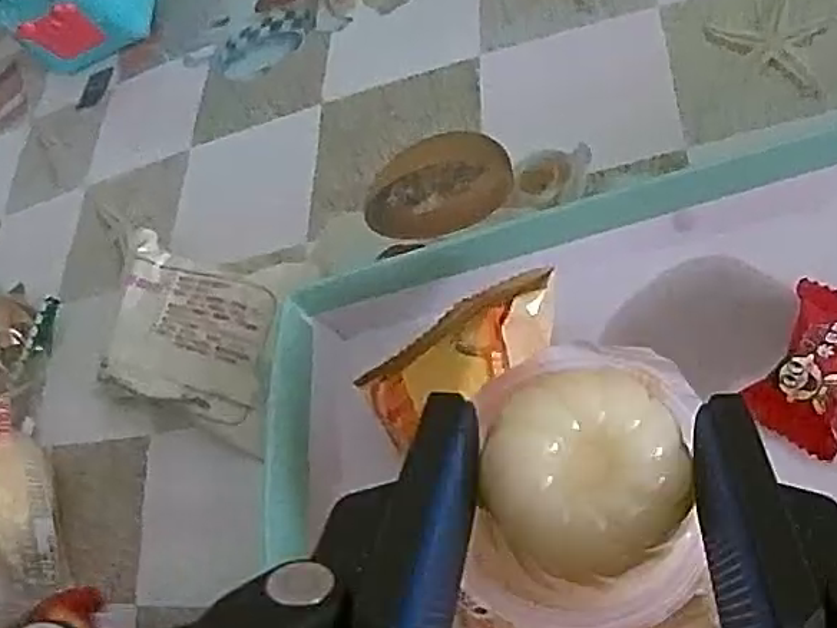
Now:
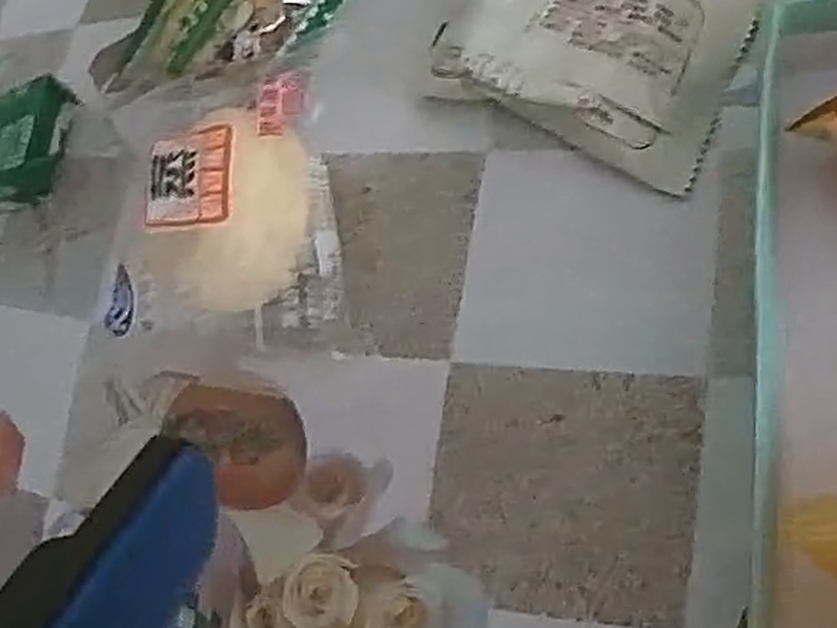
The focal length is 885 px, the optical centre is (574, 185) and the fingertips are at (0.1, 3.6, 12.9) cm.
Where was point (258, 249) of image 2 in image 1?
out of view
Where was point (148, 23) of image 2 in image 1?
out of view
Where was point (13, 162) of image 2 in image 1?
out of view
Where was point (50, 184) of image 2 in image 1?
out of view
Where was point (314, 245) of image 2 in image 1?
[33, 531]
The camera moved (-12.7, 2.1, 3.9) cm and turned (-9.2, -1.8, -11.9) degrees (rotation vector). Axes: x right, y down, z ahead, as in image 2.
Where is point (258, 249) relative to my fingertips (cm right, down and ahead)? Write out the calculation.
Match in image 1: out of view, so can't triangulate
Depth by eye ≈ 21.5 cm
Right of the camera ≈ -8.0 cm
Down from the camera ≈ 1.6 cm
Offset = (right, down, depth) - fingertips = (-8.0, 1.6, 21.5) - (0.1, 3.6, 12.9) = (-8.1, -2.0, 8.6) cm
Would the fingertips close on that exact spot? no
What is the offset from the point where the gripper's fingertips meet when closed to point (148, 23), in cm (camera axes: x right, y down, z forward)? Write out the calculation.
Match in image 1: out of view, so can't triangulate
Depth by eye ≈ 29.8 cm
Right of the camera ≈ -15.8 cm
Down from the camera ≈ -6.0 cm
Offset = (right, down, depth) - fingertips = (-15.8, -6.0, 29.8) - (0.1, 3.6, 12.9) = (-15.9, -9.6, 16.9) cm
Would the fingertips close on that exact spot? no
